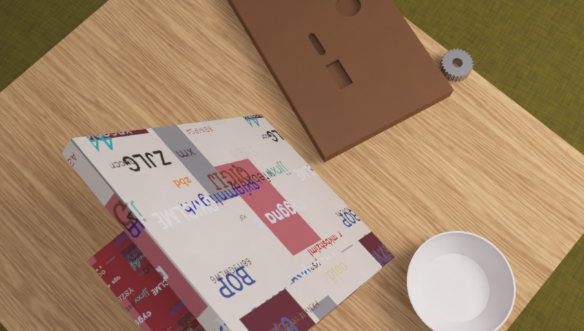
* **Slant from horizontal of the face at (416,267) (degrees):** 53
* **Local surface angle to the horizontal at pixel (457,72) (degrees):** 2
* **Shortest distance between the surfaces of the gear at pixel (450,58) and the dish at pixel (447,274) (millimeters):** 145
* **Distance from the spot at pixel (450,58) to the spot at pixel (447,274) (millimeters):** 195
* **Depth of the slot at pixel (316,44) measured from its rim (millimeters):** 4
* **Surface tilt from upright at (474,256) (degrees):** 43
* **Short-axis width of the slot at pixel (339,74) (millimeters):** 13
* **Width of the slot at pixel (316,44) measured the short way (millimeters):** 7
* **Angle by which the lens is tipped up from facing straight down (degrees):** 18
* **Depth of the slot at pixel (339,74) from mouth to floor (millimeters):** 5
